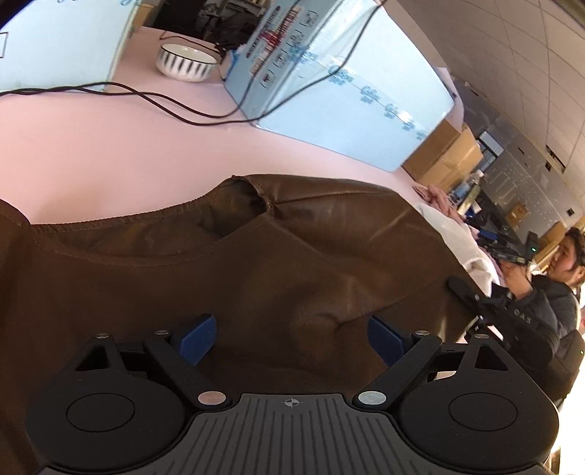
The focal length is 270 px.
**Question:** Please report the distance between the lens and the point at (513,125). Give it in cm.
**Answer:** About 369.7 cm

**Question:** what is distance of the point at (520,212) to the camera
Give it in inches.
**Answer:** About 167.6 in

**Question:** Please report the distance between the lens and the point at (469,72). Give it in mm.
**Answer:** About 3408 mm

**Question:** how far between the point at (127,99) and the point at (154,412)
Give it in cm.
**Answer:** About 36.8 cm

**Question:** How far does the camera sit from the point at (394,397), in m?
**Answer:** About 0.060 m

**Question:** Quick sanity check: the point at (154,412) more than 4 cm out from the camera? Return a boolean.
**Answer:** True

